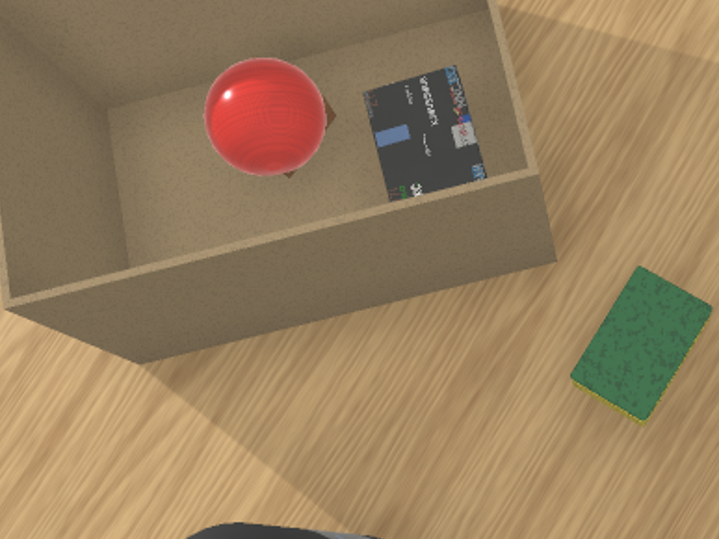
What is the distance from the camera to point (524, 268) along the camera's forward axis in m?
0.720

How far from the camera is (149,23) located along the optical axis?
2.393 ft

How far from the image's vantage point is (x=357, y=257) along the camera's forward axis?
63.6 cm

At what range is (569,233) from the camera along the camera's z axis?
723 mm

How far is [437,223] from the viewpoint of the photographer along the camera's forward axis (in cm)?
60.6

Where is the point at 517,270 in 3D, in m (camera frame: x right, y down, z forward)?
(0.108, 0.000, 0.721)

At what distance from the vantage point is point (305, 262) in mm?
629

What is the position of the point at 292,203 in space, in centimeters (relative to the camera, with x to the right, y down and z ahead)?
(-4.6, -4.6, 77.3)

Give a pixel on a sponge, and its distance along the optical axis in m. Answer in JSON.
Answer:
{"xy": [641, 346], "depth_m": 0.657}

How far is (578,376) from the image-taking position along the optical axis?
66.2 centimetres

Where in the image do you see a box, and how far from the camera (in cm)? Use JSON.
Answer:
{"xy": [424, 134], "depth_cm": 73.3}

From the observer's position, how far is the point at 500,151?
29.40 inches
